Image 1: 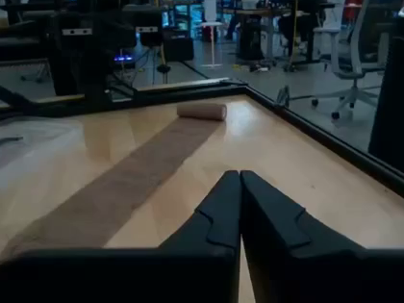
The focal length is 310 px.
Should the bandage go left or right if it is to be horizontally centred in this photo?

right

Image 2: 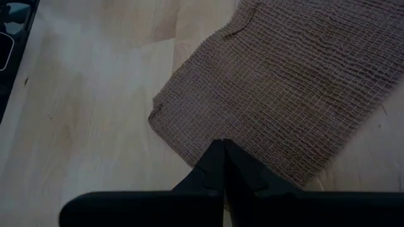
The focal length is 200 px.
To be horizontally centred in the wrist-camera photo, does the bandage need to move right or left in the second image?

left

